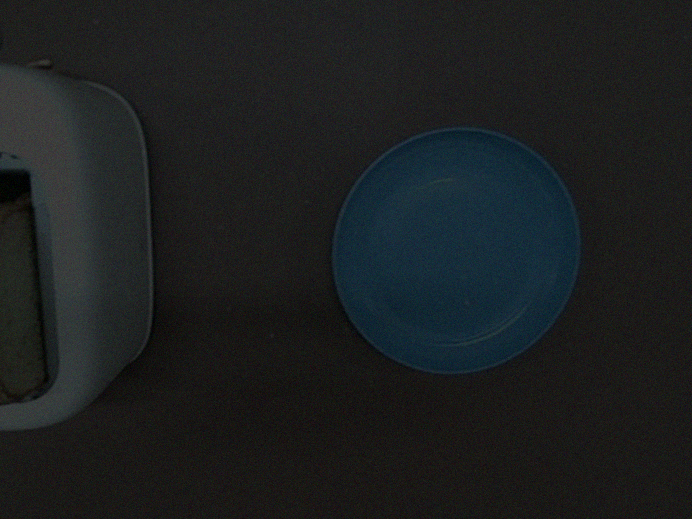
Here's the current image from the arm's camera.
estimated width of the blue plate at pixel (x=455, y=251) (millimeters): 200
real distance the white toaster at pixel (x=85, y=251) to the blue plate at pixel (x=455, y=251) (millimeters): 295
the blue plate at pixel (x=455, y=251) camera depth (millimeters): 550
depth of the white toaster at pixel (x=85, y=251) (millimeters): 401
